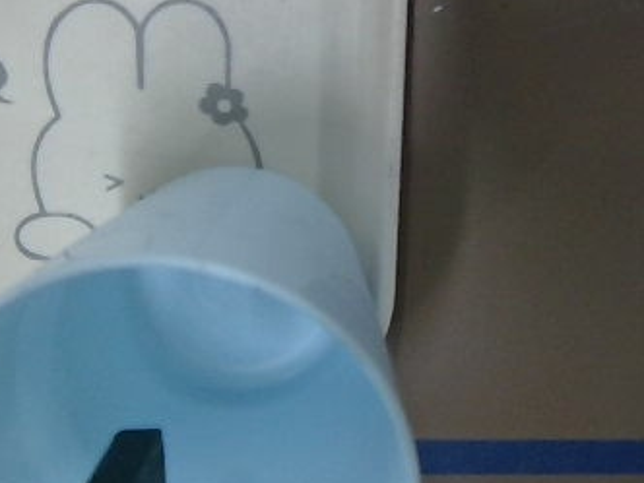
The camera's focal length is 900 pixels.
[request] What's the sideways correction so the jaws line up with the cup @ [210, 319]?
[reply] left by 5.3cm
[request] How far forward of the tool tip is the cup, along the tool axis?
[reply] 5.6cm
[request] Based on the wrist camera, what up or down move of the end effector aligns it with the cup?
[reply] up by 0.4cm
